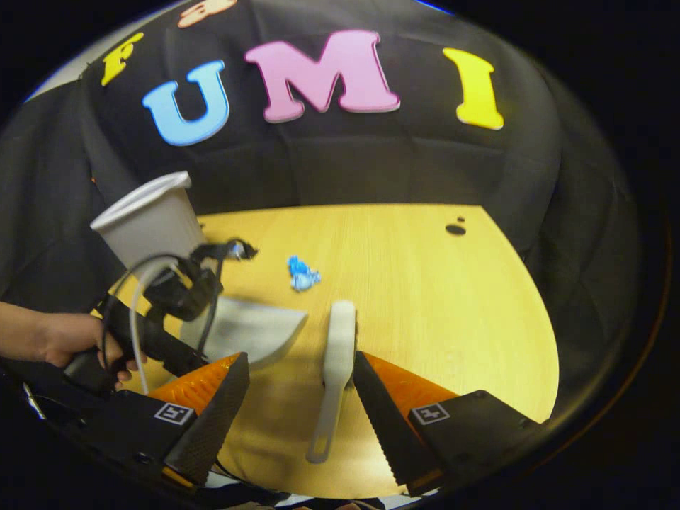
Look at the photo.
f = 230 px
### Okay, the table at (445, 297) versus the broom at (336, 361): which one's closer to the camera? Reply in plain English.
In the comparison between the table at (445, 297) and the broom at (336, 361), the closer to the camera is the broom.

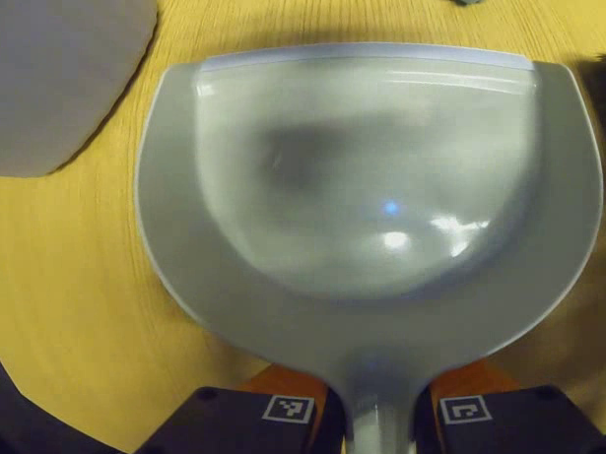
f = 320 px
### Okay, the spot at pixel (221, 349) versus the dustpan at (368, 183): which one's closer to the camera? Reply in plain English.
In the comparison between the spot at pixel (221, 349) and the dustpan at (368, 183), the closer to the camera is the dustpan at (368, 183).

